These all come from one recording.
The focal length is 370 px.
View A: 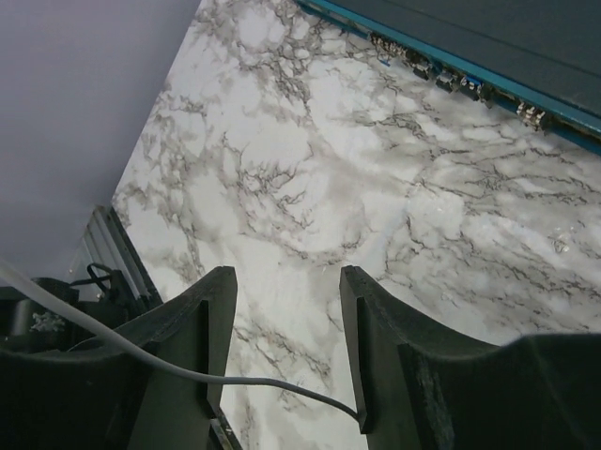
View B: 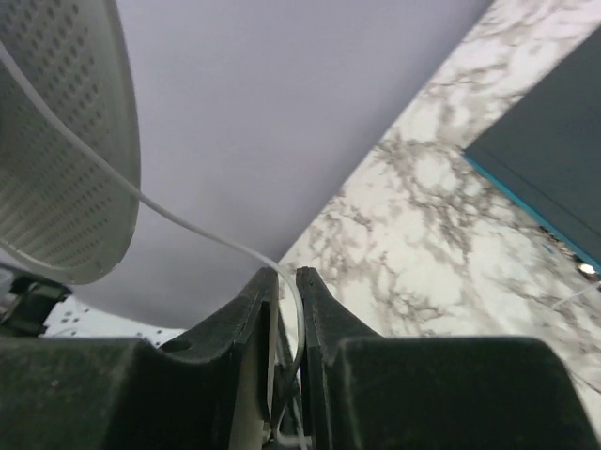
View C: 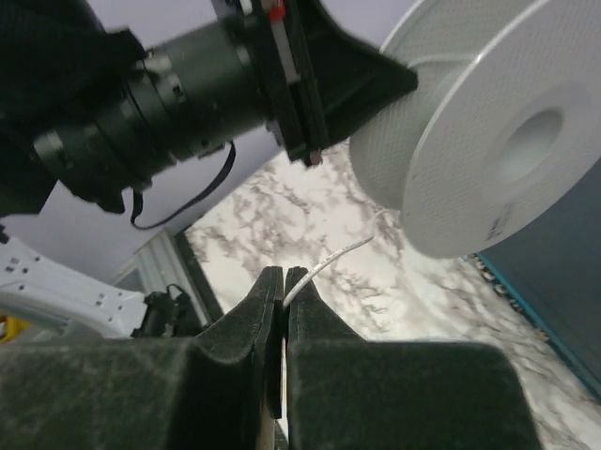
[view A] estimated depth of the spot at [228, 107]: 459 millimetres
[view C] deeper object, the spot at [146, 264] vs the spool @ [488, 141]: the spot at [146, 264]
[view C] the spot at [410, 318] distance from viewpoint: 508 millimetres
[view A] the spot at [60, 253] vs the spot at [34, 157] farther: the spot at [60, 253]
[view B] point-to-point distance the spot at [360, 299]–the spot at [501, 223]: 211 millimetres
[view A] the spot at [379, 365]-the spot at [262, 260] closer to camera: the spot at [379, 365]
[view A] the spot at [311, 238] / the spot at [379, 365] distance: 241 millimetres
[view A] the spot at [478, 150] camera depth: 241 millimetres
